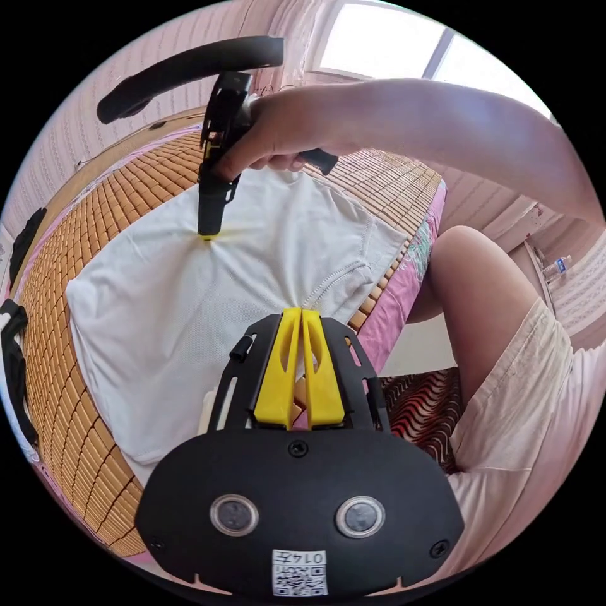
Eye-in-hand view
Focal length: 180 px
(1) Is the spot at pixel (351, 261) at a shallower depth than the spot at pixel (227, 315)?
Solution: no
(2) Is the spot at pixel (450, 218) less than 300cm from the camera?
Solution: yes
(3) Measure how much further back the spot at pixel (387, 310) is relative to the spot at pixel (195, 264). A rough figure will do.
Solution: approx. 4cm
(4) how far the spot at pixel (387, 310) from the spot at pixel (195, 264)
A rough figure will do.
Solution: approx. 27cm
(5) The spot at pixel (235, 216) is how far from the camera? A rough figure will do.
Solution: approx. 24cm
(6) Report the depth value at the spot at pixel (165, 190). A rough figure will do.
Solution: approx. 26cm
